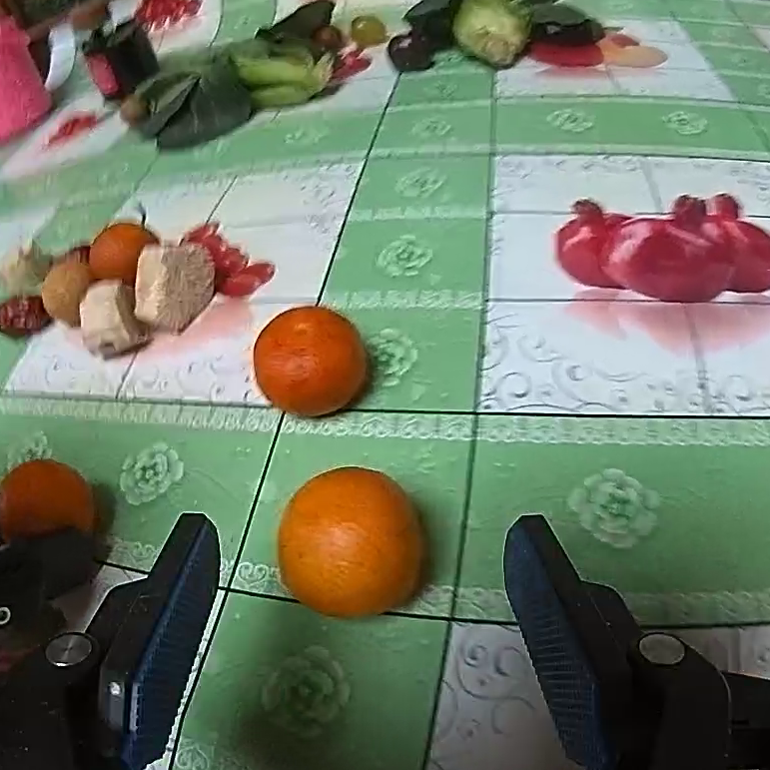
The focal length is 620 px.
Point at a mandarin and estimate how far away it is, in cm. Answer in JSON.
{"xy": [353, 548], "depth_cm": 12.3}
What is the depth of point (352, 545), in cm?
12.3
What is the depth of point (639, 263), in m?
0.195
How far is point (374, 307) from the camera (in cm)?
20.9
